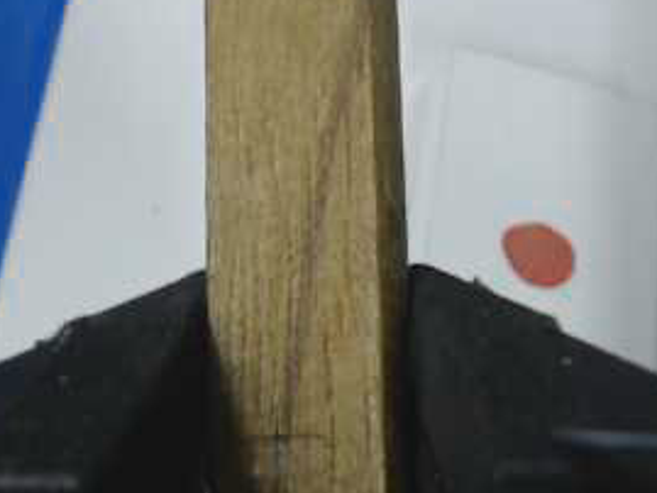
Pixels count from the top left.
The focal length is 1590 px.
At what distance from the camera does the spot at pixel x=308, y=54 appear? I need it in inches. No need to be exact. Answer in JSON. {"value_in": 5}
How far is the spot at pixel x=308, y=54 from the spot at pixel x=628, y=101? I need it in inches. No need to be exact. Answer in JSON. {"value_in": 10}
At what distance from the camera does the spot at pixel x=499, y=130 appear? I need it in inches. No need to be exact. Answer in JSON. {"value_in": 14}
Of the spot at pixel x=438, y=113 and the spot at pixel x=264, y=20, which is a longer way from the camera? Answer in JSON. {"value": "spot at pixel x=438, y=113"}
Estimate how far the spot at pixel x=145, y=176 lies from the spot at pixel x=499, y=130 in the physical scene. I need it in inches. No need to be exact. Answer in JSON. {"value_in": 3}
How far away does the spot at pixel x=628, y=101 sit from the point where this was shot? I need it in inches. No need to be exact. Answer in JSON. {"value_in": 15}
